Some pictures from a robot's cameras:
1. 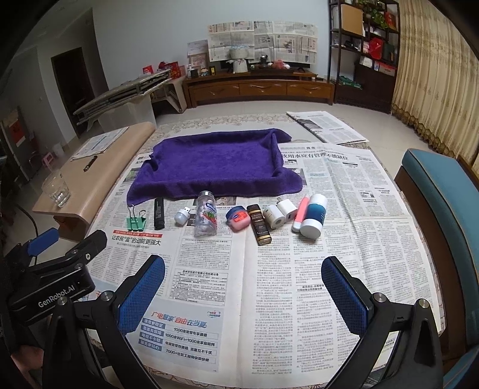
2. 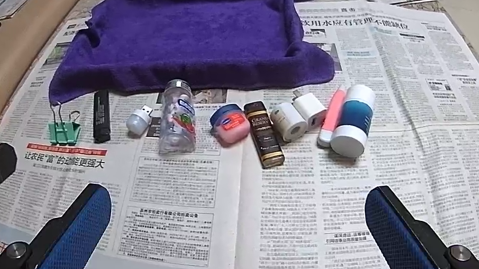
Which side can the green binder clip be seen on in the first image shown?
left
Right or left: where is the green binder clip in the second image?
left
